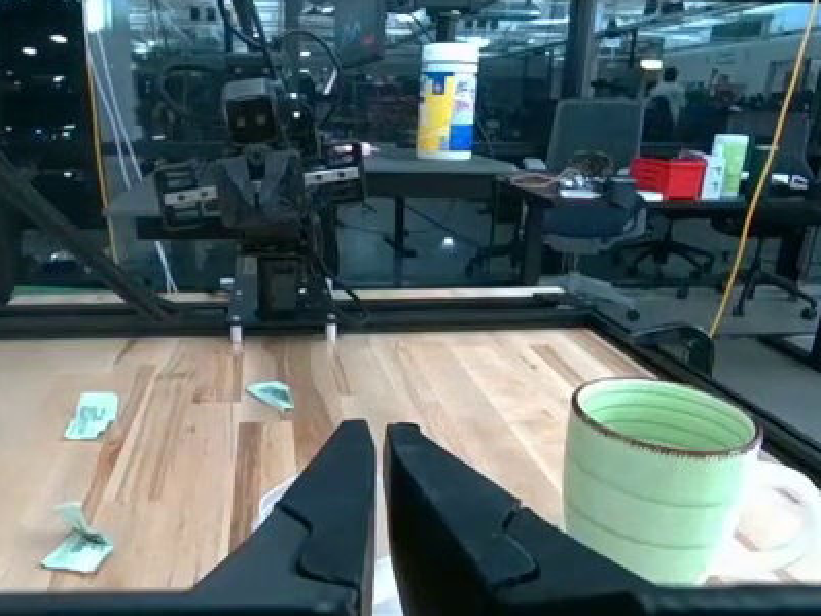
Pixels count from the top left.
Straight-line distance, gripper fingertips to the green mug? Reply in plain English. roughly 9.8 inches
